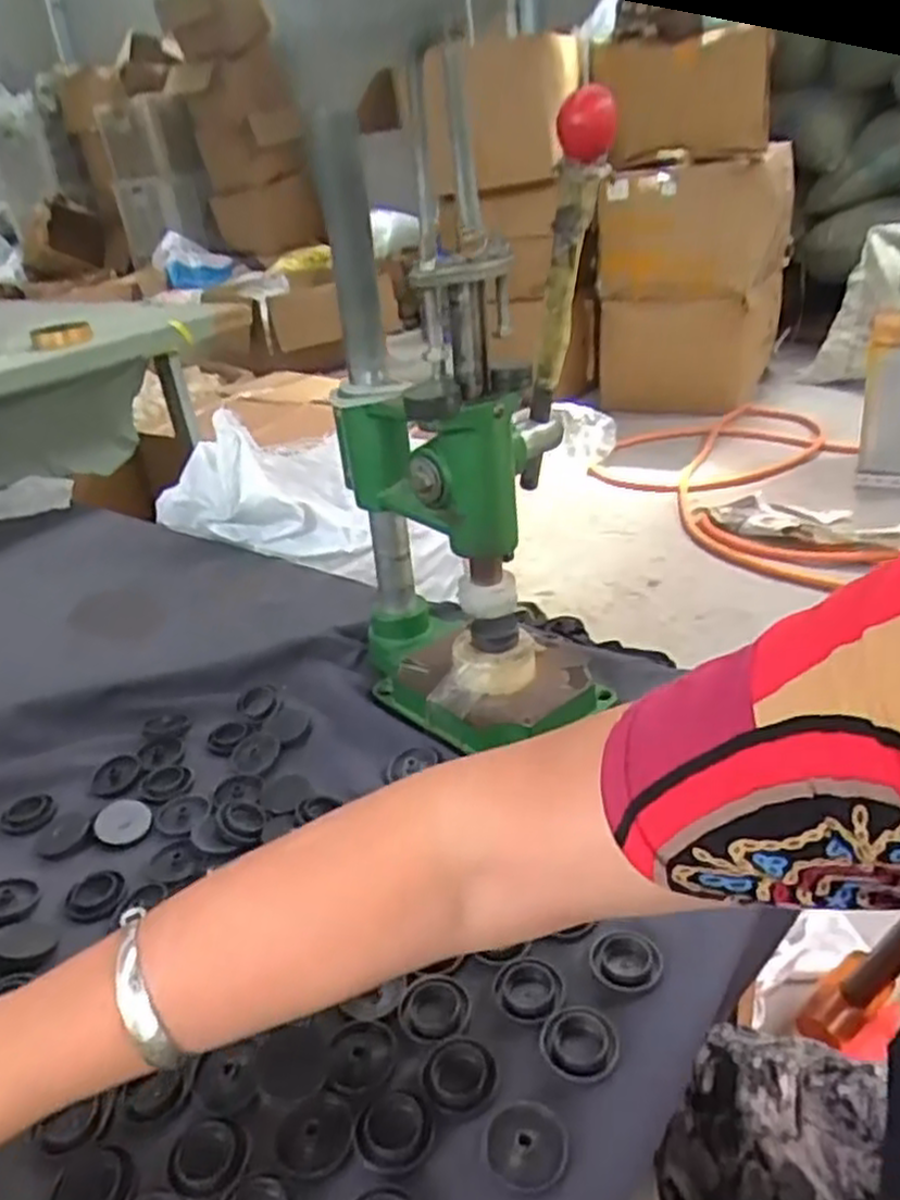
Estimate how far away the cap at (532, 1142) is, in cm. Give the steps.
Opposite edges: (527, 1102), (527, 1194)
Physical span ≈ 3.7 cm
Apparent span = 1194 - 1102 = 92 px
Focal length ≈ 830 px
Depth = focal length · physical span / apparent span = 830 · 3.7 / 92 = 33.4 cm
